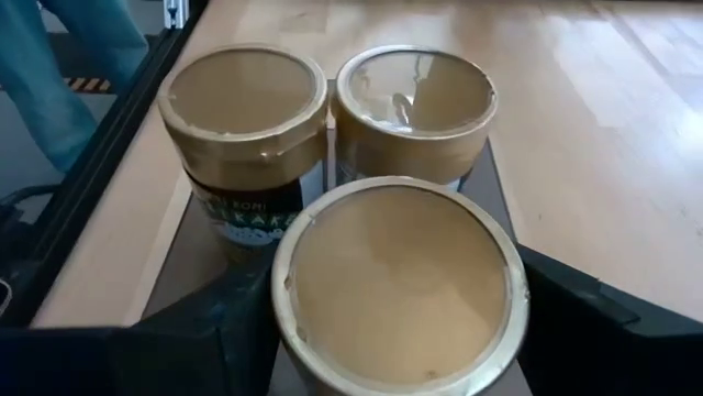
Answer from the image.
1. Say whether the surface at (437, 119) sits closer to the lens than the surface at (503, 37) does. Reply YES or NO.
YES
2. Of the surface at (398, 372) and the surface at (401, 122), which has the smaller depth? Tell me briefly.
Should be the surface at (398, 372).
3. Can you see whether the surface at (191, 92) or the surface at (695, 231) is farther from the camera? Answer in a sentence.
The surface at (695, 231) is farther.
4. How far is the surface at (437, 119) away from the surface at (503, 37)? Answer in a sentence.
My estimate is 0.328 m.
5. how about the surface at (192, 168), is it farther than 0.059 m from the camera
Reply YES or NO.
YES
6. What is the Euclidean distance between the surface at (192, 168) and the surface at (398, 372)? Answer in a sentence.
It comes to 0.095 m.
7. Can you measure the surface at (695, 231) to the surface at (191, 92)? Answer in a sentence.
I get 0.310 m.
